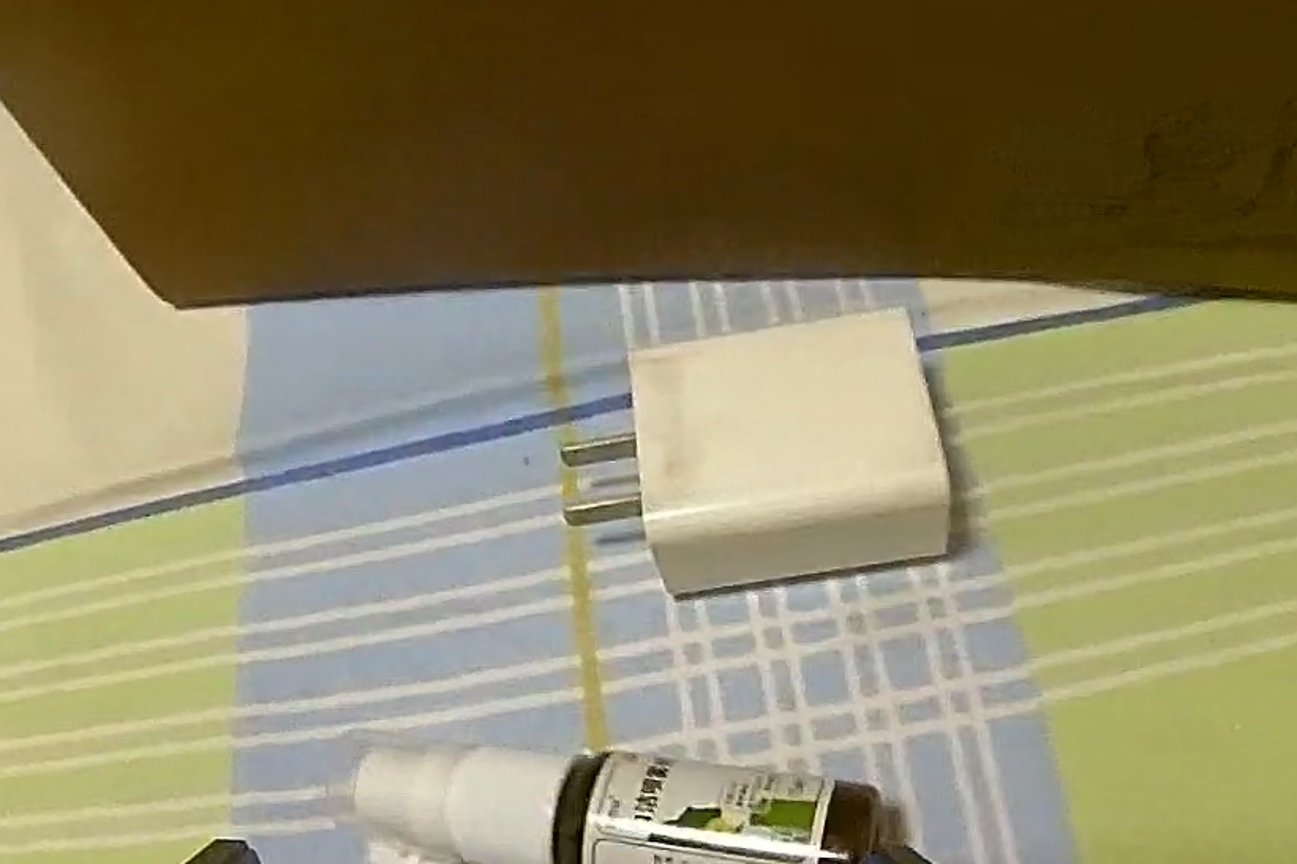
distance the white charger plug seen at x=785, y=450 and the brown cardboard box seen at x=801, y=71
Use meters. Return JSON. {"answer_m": 0.064}
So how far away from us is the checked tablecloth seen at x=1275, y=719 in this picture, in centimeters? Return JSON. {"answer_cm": 17.4}
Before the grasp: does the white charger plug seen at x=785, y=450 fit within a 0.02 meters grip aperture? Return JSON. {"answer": false}
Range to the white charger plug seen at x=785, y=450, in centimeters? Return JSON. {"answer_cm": 19.0}
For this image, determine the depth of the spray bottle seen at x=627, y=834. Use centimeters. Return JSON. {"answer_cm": 17.1}
